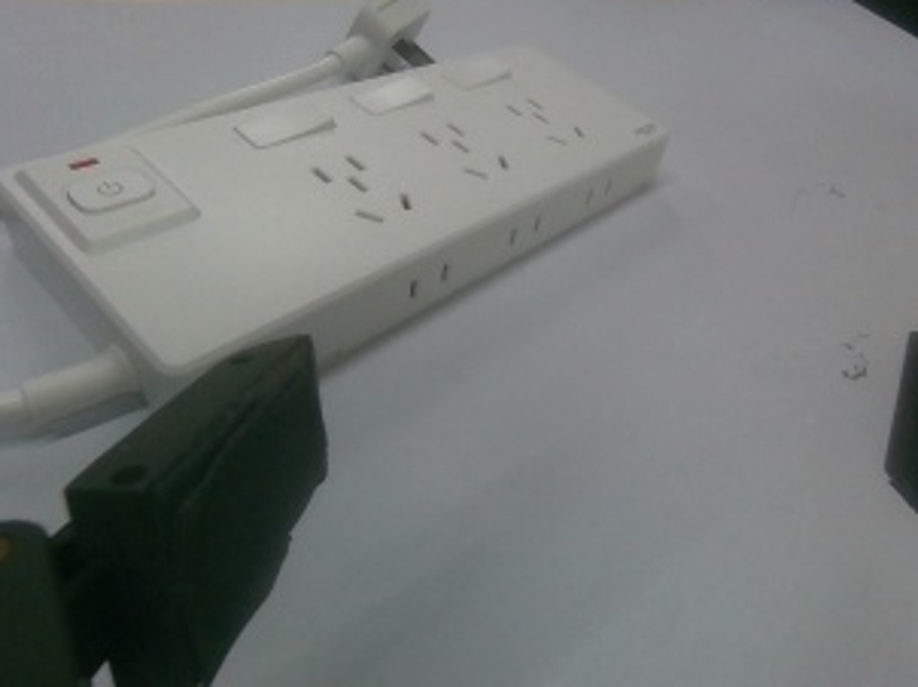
From the viewpoint of someone looking back toward the camera, is the power button @ (104, 193) left of the power strip?
No.
If every pixel's x were replaced by width minus x, which side would the power strip land on, right or left?
Right.
Right or left: which direction should I push the power button @ (104, 193) to close its gap with the photo's centre line?
Right.
